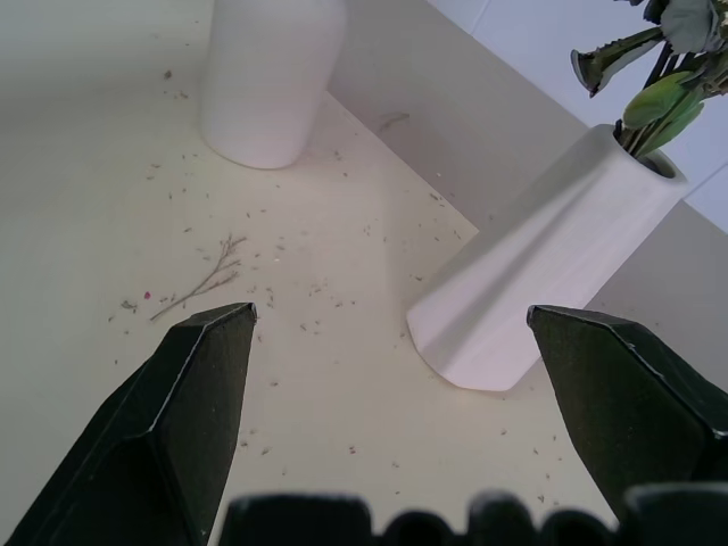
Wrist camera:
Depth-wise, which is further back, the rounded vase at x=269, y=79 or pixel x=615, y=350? The rounded vase at x=269, y=79
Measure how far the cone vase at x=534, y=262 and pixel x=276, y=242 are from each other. 14.7 cm
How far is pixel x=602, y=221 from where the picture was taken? 18.0 cm
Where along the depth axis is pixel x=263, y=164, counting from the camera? 30.5 cm
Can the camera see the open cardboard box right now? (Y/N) N
